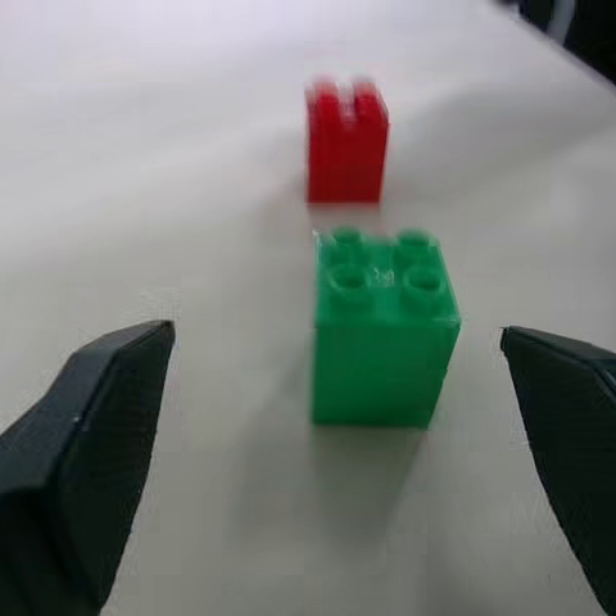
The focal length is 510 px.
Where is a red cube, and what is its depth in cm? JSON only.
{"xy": [345, 141], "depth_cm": 19.8}
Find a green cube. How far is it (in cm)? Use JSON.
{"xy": [384, 322], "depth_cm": 10.8}
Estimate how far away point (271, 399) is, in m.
0.135
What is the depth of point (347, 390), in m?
0.123
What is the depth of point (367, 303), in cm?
11.0
